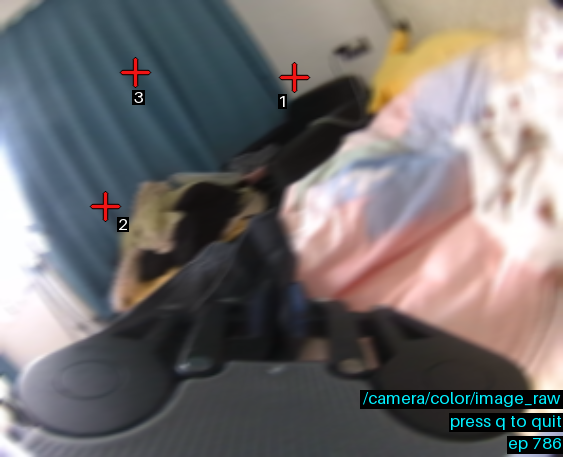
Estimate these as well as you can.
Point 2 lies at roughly 1159 mm from the camera.
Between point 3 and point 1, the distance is 959 mm.
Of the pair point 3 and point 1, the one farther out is point 1.
